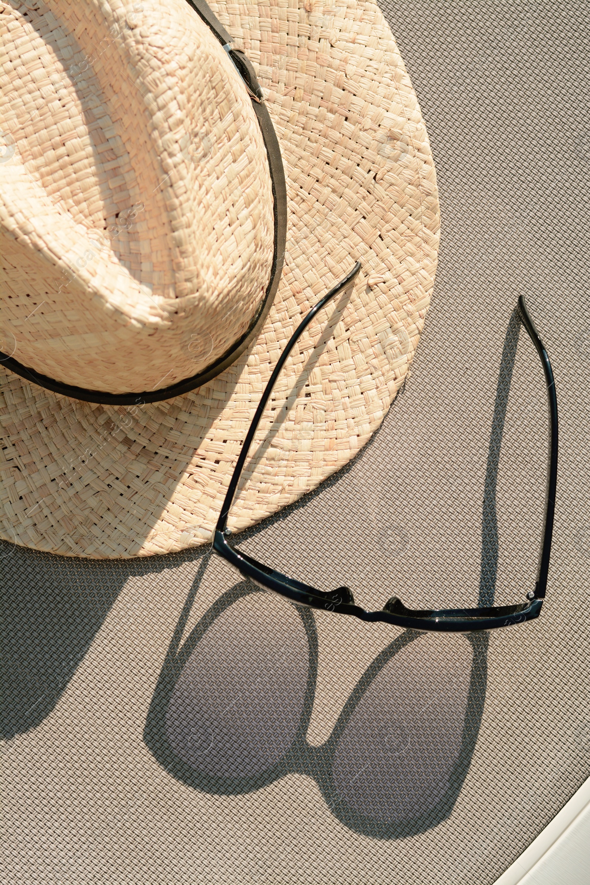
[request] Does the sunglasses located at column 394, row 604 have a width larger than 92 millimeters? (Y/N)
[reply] Y
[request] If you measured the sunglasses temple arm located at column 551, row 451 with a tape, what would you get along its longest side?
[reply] 134 millimeters
